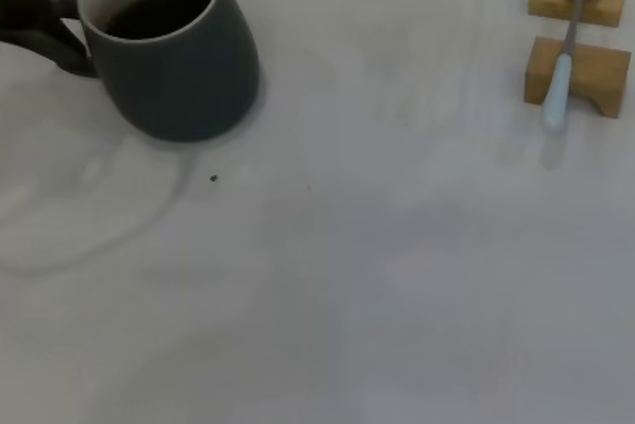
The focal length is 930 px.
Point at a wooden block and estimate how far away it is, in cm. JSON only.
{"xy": [551, 0], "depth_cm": 60.5}
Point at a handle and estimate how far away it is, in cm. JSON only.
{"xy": [554, 106], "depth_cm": 53.2}
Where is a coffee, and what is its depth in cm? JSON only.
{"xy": [163, 14], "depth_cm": 56.5}
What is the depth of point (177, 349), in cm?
50.8
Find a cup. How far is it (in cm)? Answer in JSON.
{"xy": [183, 83], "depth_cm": 53.1}
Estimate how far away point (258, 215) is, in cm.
54.7
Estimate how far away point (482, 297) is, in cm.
51.7
